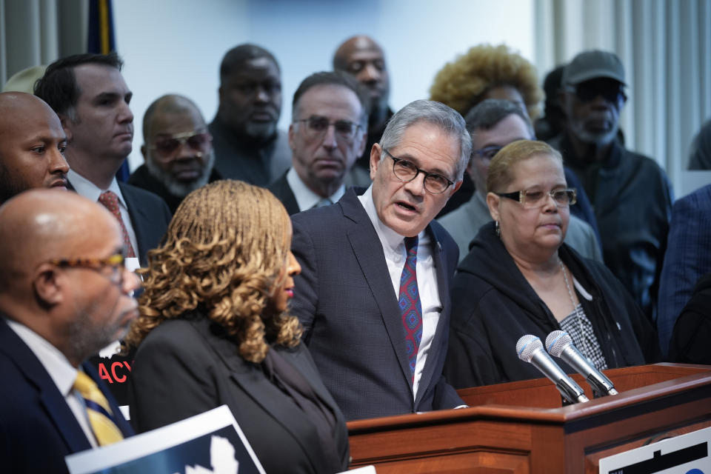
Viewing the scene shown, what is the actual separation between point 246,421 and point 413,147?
5.96ft

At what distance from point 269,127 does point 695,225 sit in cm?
235

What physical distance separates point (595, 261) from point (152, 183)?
2.03m

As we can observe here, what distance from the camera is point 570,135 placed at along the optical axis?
30.6 ft

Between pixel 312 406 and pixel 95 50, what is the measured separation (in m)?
5.77

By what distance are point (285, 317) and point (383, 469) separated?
0.49 meters

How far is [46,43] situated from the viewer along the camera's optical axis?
30.8 feet

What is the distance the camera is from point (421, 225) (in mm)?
5426

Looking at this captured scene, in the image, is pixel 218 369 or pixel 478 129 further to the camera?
pixel 478 129

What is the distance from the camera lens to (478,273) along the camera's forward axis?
20.6ft

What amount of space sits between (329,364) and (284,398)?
3.96ft

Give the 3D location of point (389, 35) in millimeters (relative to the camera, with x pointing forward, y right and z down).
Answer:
(13523, 258, -1509)

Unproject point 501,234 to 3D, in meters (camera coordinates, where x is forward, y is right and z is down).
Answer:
(6.59, 0.53, -0.01)

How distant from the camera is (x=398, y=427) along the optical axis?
4395 millimetres

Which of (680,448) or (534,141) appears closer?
(680,448)

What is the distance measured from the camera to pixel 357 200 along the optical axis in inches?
219

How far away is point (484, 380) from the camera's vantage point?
19.3 feet

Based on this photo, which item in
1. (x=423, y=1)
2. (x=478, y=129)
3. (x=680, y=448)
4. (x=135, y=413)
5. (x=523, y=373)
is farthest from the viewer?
(x=423, y=1)

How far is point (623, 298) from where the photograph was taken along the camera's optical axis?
6684mm

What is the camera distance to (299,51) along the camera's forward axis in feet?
42.5

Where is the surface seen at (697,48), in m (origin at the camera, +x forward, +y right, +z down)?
(14.23, 2.69, -1.48)

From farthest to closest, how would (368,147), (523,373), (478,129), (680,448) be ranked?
1. (368,147)
2. (478,129)
3. (523,373)
4. (680,448)

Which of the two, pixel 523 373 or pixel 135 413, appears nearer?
pixel 135 413
